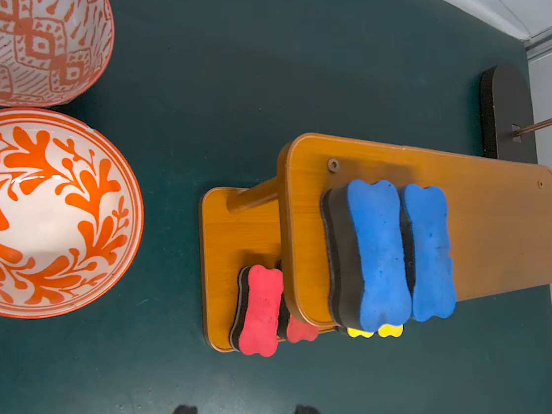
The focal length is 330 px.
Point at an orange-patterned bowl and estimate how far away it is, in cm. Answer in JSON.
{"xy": [28, 207], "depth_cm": 22.5}
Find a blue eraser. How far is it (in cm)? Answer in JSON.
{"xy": [424, 201], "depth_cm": 18.3}
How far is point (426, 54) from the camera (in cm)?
46.6
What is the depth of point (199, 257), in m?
0.29
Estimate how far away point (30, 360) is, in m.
0.23
